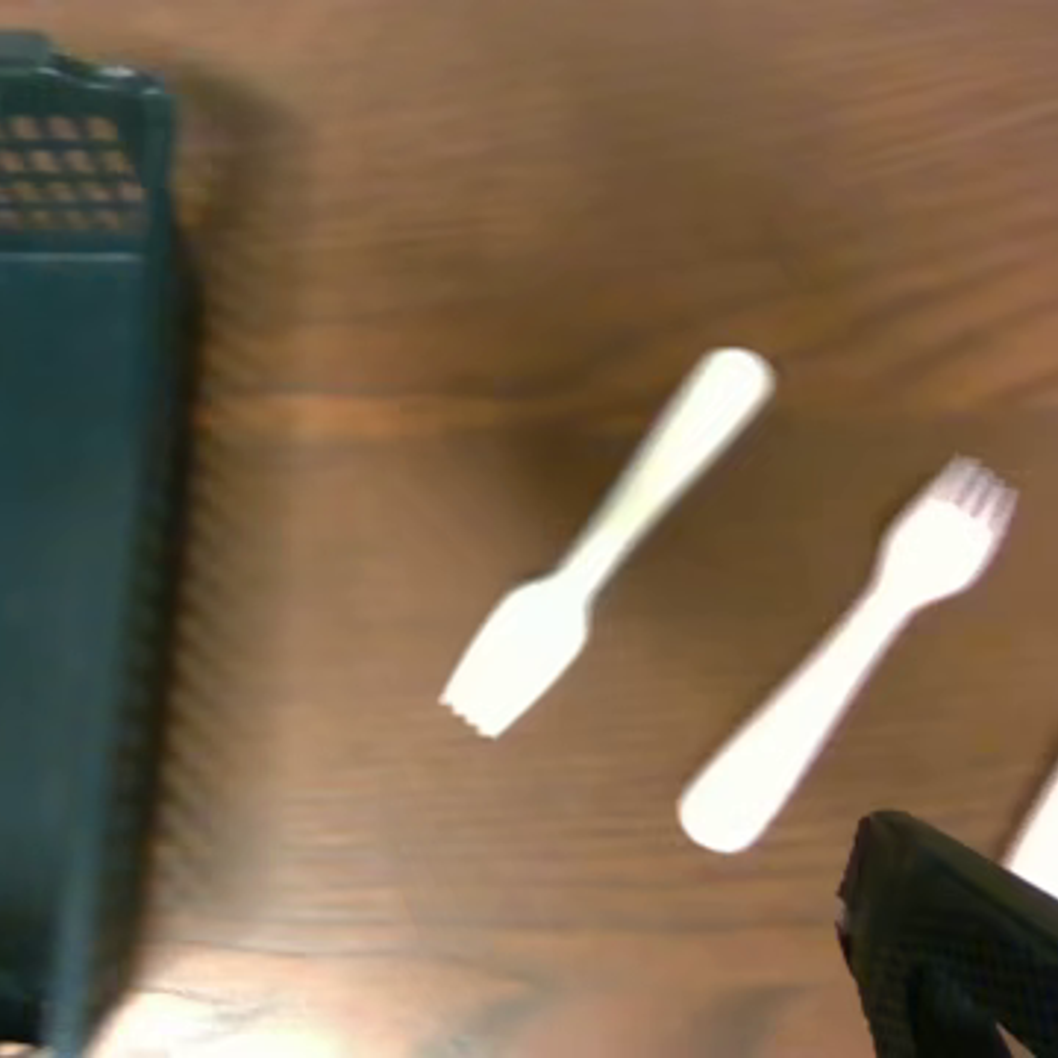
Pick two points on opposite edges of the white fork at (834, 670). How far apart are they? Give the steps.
True span ≈ 16.1 cm
Endpoints: (694, 839), (995, 478)
Span in the image = √((995 - 694)² + (839 - 478)²) = 470 px
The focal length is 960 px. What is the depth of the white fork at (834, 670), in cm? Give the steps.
Depth = focal length · true span / span in the image = 960 · 16.1 / 470 = 32.9 cm
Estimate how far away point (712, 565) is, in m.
0.32
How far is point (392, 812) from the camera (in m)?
0.31
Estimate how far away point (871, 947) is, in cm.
9.0
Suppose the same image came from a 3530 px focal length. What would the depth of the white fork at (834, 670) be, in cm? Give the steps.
Depth = focal length · true span / span in the image = 3530 · 16.1 / 470 = 120.9 cm
